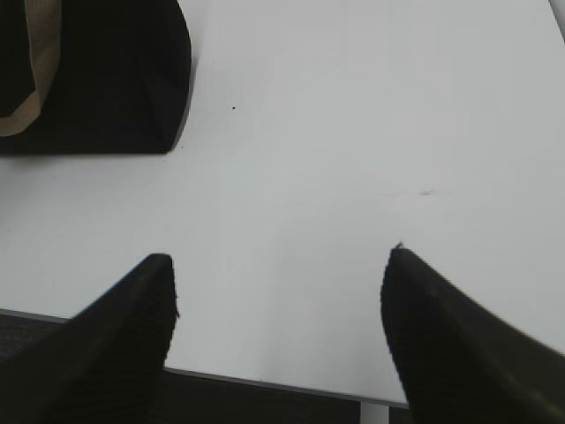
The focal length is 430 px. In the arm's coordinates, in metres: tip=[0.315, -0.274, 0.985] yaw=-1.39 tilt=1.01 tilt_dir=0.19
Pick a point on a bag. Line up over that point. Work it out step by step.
Bag: pixel (116, 79)
Going straight down, the gripper lands at: (281, 409)
Error right in the image ≈ -0.133 m
Error up in the image ≈ 0.239 m
Image right, in the arm's axes = (cos(yaw), sin(yaw)) = (cos(-1.39), sin(-1.39)) = (0.180, -0.984)
Image up, in the arm's axes = (-sin(yaw), cos(yaw)) = (0.984, 0.180)
Move = error right × image right + error up × image up = -0.133 × (0.180, -0.984) + 0.239 × (0.984, 0.180) = (0.211, 0.174) m
Goal = tip + move = (0.315, -0.274) + (0.211, 0.174) = (0.526, -0.100) m
Distance to move = √(0.211² + 0.174²) = 0.273 m
Lined up before moving (within 0.02 m)? 0.273 ≥ 0.02, so no
